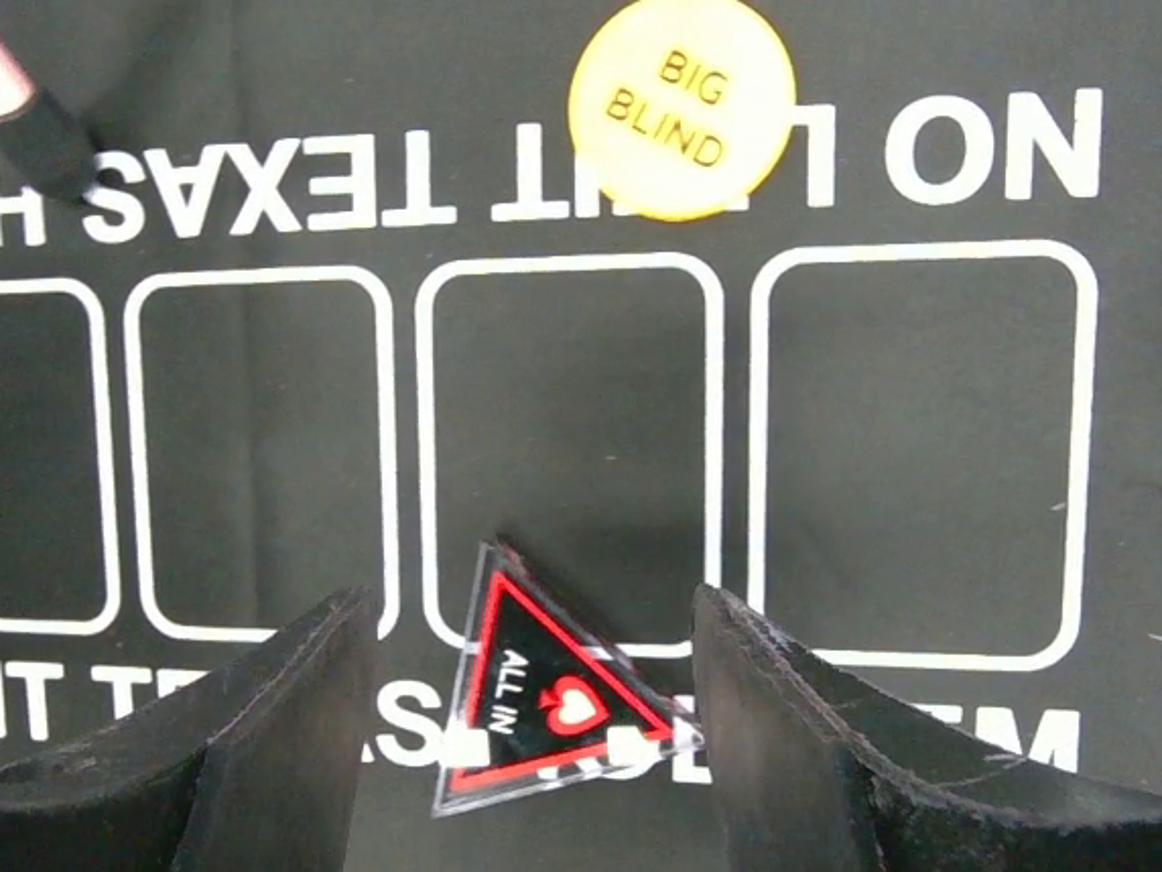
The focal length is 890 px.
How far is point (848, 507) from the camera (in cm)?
20.0
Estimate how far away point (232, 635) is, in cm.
23.0
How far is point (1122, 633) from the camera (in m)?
0.193
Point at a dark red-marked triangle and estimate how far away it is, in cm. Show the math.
Position in the image: (555, 696)
Edge pixels: (470, 680), (668, 718)
Size in pixels = sqrt((668 - 470)**2 + (718 - 680)**2) = 202 px
True size ~ 4.8 cm
Distance = focal length * true size / size in pixels = 890 * 4.8 / 202 = 21.1 cm
